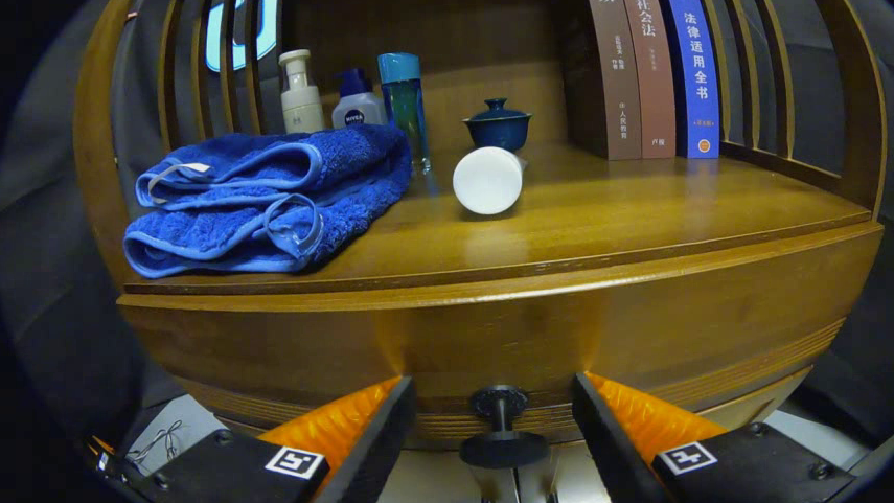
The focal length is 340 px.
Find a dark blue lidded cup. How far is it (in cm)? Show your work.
Pixel: (498, 126)
Edge pixels: (465, 120), (528, 128)
Size in pixels = √((528 − 465)² + (128 − 120)²) = 64 px
True size ≈ 6.4 cm
Distance = focal length × true size / size in pixels = 340 × 6.4 / 64 = 34.0 cm
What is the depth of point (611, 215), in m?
0.167
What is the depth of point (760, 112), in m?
0.229
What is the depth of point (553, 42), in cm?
37.9
